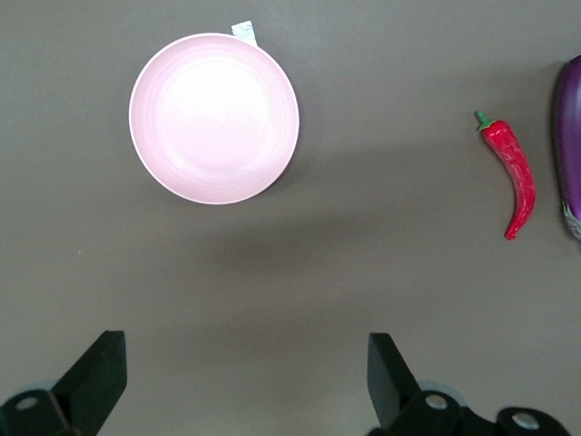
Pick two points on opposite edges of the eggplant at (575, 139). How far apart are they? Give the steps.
Actual size ≈ 22.9 cm
Edges: (572, 60), (579, 243)
Size in the image = √((579 − 572)² + (243 − 60)²) = 183 px
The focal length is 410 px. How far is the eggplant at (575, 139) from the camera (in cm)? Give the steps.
Distance from the camera = focal length × actual size / size in the image = 410 × 22.9 / 183 = 51.3 cm
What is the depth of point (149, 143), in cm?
48.6
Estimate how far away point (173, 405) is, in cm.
59.5
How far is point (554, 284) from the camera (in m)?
0.553
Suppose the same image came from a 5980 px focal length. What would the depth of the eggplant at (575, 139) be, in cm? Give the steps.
Distance from the camera = focal length × actual size / size in the image = 5980 × 22.9 / 183 = 748.3 cm
